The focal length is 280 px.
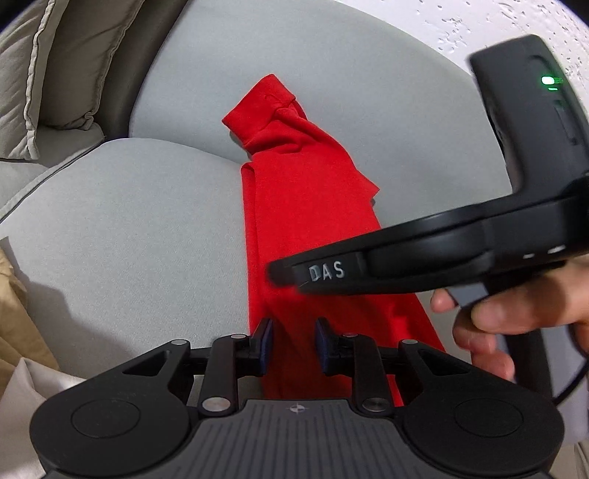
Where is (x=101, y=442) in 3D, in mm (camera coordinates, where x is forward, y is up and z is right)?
(37, -40, -42)

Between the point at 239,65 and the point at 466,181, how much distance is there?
374mm

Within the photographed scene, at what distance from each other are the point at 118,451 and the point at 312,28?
0.395 metres

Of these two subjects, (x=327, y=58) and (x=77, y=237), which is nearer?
(x=77, y=237)

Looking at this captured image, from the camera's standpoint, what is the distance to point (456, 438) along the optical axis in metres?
0.042

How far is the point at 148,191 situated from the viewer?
0.213 metres

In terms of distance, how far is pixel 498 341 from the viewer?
0.093 m

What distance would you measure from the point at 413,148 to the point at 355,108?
10.2cm

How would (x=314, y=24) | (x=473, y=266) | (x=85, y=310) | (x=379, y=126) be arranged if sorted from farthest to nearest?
1. (x=379, y=126)
2. (x=314, y=24)
3. (x=85, y=310)
4. (x=473, y=266)

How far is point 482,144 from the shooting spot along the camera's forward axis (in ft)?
1.056

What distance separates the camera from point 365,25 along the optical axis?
245 mm

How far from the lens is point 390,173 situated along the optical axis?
0.377 metres

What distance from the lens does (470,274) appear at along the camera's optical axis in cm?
7.1

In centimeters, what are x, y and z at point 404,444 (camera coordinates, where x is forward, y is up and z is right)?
(4.4, -3.9, 2.2)

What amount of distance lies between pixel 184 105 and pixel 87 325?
32.2cm

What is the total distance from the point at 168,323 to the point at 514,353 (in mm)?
182

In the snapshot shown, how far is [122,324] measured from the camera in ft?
0.434

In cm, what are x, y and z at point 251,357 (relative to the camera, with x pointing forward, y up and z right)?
(9.7, -3.7, -1.8)

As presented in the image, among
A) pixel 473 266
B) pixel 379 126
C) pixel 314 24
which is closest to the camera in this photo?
pixel 473 266

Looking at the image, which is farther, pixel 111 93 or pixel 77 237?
pixel 111 93

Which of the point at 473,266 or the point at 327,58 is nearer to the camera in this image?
the point at 473,266

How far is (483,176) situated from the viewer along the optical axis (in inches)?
13.89

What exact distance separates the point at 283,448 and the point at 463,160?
435 mm
